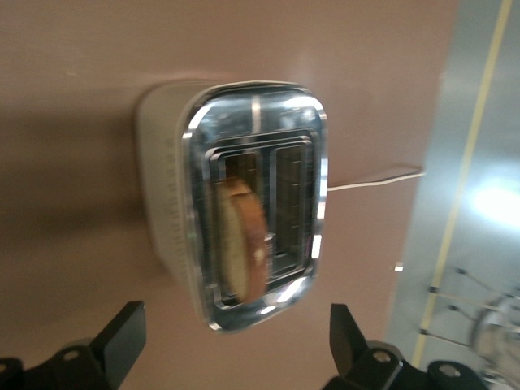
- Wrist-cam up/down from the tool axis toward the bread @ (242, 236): Up.
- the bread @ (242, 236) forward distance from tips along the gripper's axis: 0.087 m.
